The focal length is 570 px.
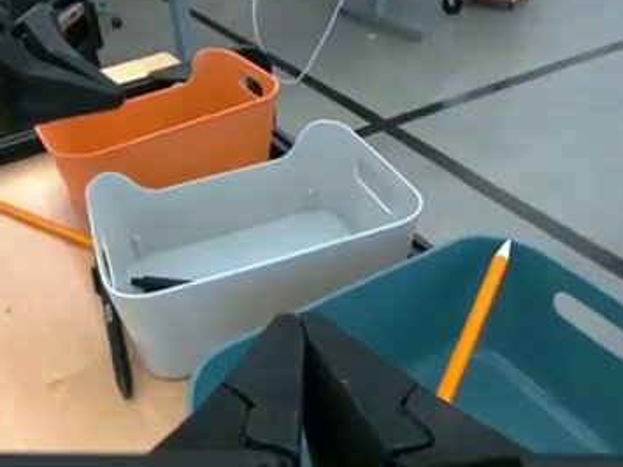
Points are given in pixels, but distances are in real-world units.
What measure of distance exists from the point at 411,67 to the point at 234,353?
2.69m

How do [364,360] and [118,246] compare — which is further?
[118,246]

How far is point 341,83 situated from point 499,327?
2.43 m

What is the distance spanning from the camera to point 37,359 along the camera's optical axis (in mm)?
357

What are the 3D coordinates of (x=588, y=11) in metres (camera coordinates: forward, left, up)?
(3.274, -1.483, 1.203)

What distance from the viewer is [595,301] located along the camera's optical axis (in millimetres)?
296

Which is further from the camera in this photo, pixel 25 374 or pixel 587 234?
pixel 587 234

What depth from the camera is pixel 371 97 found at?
253.4 centimetres

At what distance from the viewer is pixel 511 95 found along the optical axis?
251.2 cm

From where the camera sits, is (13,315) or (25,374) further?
(13,315)

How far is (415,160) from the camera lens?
2131 millimetres

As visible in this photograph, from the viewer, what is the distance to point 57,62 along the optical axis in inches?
13.40

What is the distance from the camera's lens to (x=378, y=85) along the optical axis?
2.63 metres

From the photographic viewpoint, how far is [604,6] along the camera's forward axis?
3312 mm

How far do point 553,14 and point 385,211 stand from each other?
3326 mm

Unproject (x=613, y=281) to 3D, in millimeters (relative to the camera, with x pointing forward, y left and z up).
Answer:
(1641, -807, -131)

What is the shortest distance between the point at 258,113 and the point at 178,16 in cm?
232.0
